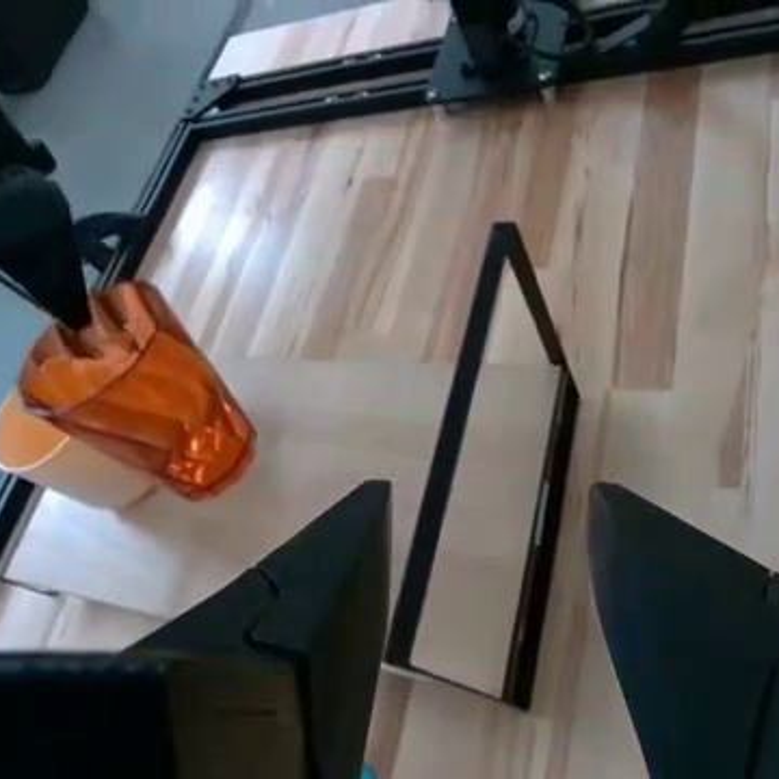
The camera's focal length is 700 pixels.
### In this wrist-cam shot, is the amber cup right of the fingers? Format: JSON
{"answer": false}

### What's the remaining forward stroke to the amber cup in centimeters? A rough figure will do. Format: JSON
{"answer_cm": 23}

